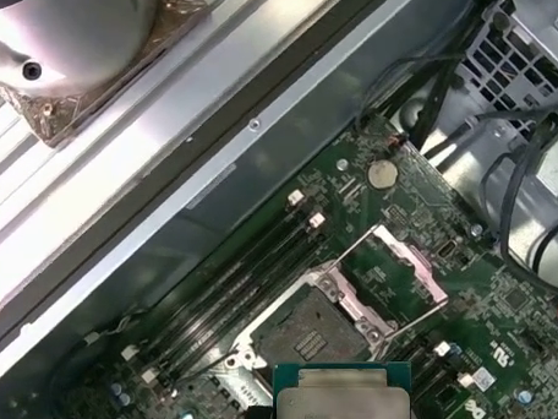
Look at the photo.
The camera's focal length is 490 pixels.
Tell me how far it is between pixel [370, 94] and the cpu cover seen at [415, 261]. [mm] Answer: Approx. 111 millimetres.
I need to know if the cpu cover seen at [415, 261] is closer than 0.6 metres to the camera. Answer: Yes.
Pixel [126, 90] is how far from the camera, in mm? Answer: Approx. 379 millimetres.
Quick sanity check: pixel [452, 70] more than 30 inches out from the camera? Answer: No.
